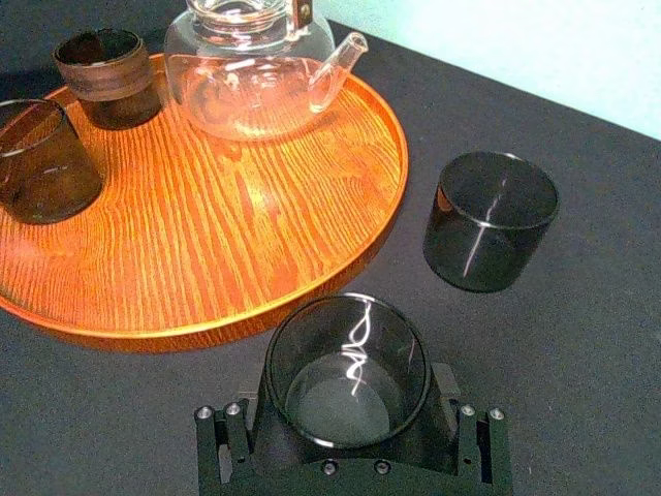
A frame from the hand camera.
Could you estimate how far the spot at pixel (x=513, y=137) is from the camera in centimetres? 34.8 centimetres.
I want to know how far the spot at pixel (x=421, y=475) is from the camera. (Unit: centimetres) 12.1 centimetres.
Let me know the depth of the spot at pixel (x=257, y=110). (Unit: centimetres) 30.9 centimetres.
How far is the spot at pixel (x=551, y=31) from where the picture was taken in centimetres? 35.7 centimetres.
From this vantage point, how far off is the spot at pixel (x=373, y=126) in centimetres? 35.3 centimetres.
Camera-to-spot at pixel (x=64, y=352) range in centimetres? 22.5 centimetres.
